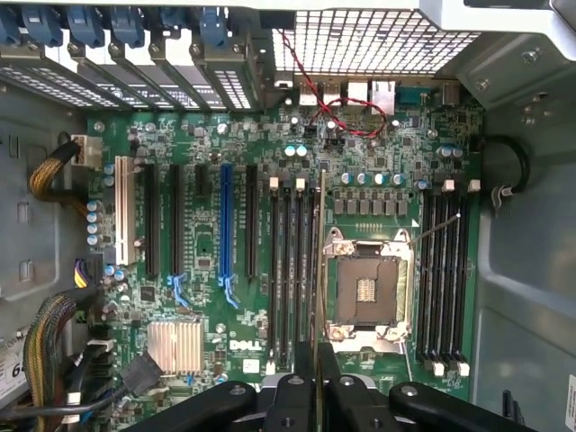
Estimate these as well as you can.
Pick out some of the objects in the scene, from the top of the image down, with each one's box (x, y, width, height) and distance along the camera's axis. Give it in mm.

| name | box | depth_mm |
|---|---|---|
| blue plastic clip | [22, 4, 41, 43] | 163 |
| blue plastic clip | [68, 5, 37, 43] | 162 |
| blue plastic clip | [111, 6, 34, 43] | 163 |
| blue plastic clip | [200, 7, 29, 41] | 163 |
| blue plastic clip | [160, 7, 26, 22] | 170 |
| red wire | [280, 32, 107, 107] | 260 |
| green motherboard | [87, 87, 395, 342] | 289 |
| black yellow cable bundle | [29, 133, 59, 84] | 224 |
| blue expansion slot | [219, 164, 19, 145] | 287 |
| black RAM slot | [143, 165, 17, 113] | 288 |
| black RAM slot | [245, 165, 13, 114] | 293 |
| black RAM slot | [169, 165, 15, 110] | 287 |
| black RAM slot | [417, 191, 17, 170] | 294 |
| black RAM slot | [267, 191, 12, 162] | 290 |
| black RAM slot | [292, 193, 12, 151] | 294 |
| black RAM slot | [440, 194, 18, 168] | 290 |
| black RAM slot | [428, 195, 18, 166] | 289 |
| black RAM slot | [452, 196, 18, 166] | 290 |

